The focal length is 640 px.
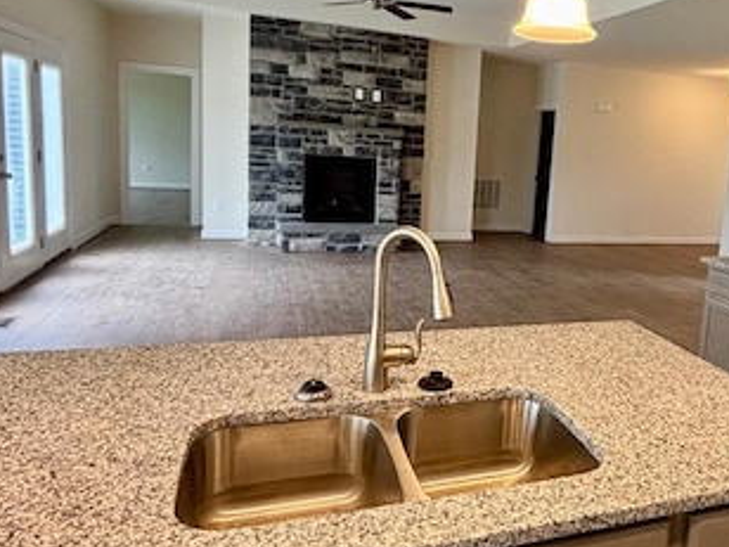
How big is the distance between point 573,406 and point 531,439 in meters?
0.17

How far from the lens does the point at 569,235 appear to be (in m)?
8.96

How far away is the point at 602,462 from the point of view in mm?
1171

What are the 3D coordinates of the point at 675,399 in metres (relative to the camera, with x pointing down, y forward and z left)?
(0.30, 1.42, -0.74)

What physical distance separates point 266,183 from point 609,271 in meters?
4.29

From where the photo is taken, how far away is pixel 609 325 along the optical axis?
2.01 meters

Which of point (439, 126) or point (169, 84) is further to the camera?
point (169, 84)

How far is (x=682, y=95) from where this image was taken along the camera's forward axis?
8.65 metres

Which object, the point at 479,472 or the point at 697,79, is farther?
the point at 697,79

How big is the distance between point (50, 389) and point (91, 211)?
747 cm

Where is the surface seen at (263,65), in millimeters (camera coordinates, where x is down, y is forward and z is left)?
(-2508, 7989, 1095)

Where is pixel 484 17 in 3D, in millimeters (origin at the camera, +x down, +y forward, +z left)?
(-3243, 7787, -1540)

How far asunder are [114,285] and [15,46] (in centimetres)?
208

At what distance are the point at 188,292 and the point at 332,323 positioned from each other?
1.60 metres

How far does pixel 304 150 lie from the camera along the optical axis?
8.20 m

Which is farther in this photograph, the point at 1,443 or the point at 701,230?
the point at 701,230

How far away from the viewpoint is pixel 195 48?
9.34 m

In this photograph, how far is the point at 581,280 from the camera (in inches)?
258

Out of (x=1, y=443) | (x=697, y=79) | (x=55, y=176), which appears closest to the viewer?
(x=1, y=443)

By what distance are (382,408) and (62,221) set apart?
6.88 meters

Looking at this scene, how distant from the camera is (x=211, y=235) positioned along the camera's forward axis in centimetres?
880

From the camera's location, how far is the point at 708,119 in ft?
28.7

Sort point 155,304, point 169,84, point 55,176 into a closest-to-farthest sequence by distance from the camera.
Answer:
point 155,304 → point 55,176 → point 169,84
